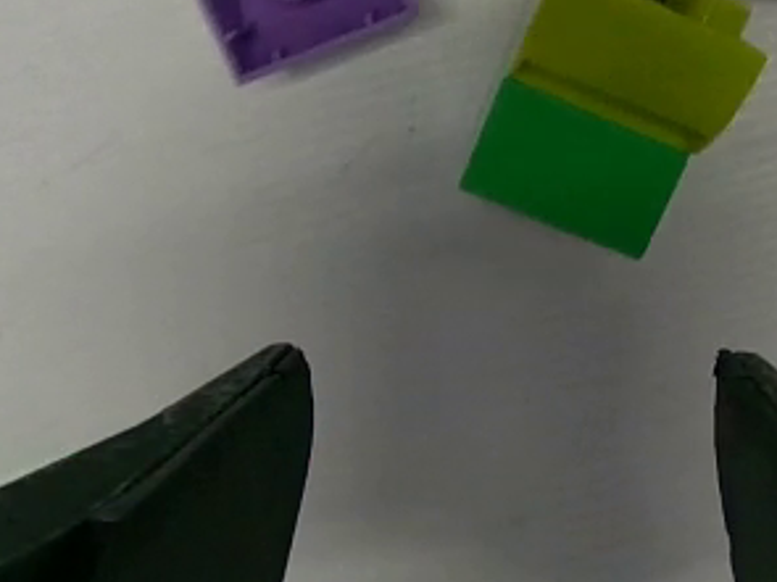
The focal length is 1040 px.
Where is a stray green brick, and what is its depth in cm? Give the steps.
Pixel: (551, 161)
Edges: (483, 131), (665, 210)
Size in the image = sqrt((665 - 483)^2 + (210 - 131)^2) = 198 px
Actual size: about 3.1 cm
Depth = focal length * actual size / size in the image = 1040 * 3.1 / 198 = 16.3 cm
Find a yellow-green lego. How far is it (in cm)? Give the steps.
Pixel: (633, 43)
Edges: (544, 1), (749, 91)
Size in the image = sqrt((749 - 544)^2 + (91 - 1)^2) = 224 px
Actual size: about 3.1 cm
Depth = focal length * actual size / size in the image = 1040 * 3.1 / 224 = 14.4 cm
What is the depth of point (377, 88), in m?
0.187
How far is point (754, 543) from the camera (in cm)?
12.0
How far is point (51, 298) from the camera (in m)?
0.200
